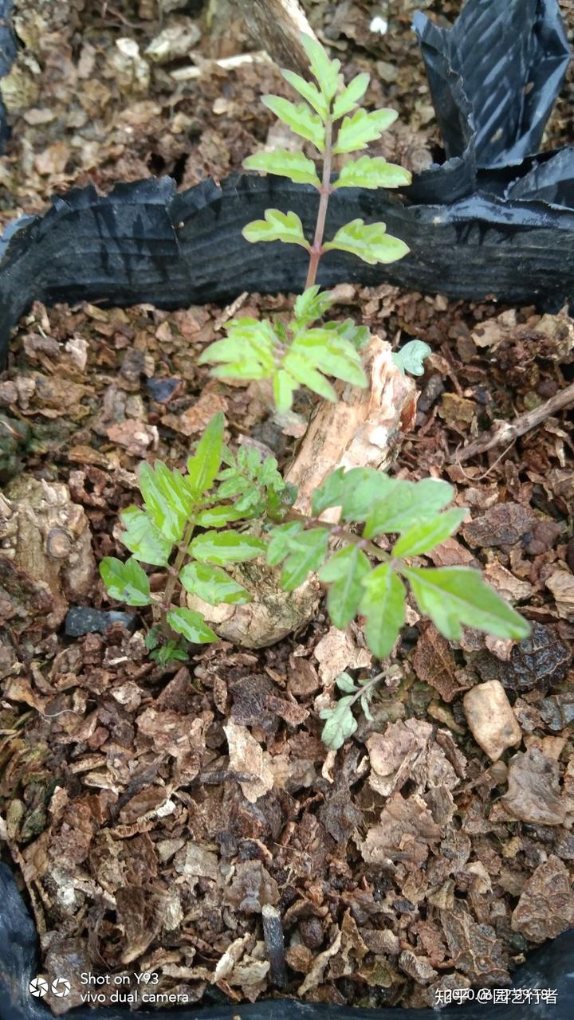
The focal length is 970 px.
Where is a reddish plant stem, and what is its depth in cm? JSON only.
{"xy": [322, 208], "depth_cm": 20.9}
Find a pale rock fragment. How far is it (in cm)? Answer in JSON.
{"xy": [491, 718], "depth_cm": 24.0}
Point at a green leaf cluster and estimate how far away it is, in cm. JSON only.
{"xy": [356, 237], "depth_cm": 20.9}
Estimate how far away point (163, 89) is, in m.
0.33
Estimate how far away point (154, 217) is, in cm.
27.1
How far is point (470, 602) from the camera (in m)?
0.16
